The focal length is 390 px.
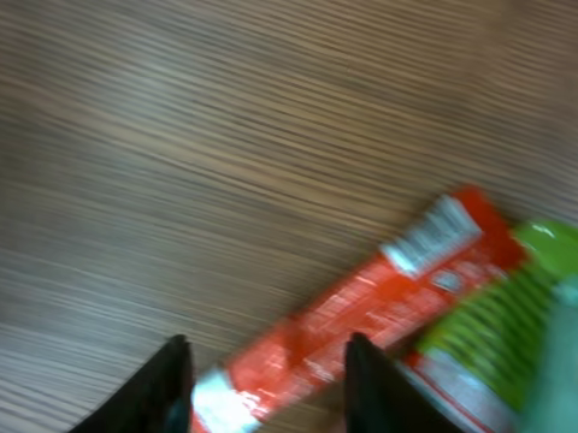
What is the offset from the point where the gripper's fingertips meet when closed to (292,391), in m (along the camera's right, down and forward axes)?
(0.006, 0.038, 0.064)

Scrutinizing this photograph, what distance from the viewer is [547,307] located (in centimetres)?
14.7

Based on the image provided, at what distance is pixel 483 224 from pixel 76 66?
0.551 feet

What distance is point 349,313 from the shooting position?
0.154 meters

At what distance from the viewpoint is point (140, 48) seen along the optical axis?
0.484 ft

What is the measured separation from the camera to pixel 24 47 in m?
0.148

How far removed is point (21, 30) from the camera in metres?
0.146

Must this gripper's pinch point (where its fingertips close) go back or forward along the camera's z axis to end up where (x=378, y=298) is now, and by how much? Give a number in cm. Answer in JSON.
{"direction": "forward", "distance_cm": 5.8}

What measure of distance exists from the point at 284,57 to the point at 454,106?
6.7 cm

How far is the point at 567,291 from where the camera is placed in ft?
0.438

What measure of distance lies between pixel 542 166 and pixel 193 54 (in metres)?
0.141

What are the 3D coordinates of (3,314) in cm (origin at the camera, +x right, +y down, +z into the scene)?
(-13.1, 4.5, 17.1)

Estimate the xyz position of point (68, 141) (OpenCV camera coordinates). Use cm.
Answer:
(-9.0, -3.1, 15.5)

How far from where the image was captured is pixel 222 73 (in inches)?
5.87

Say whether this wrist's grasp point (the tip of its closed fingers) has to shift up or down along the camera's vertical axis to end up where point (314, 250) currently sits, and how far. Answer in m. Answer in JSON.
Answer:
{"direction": "up", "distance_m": 0.020}

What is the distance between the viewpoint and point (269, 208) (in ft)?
0.522

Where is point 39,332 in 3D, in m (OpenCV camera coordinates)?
(-0.115, 0.053, 0.173)

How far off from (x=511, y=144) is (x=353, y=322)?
0.092 meters

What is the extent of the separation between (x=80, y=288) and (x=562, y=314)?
0.186 metres

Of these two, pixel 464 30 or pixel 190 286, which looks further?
pixel 190 286

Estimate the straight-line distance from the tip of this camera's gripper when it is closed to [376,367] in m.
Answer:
0.030

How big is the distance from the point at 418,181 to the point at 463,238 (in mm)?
27

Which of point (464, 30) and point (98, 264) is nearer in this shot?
point (464, 30)

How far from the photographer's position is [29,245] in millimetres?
164
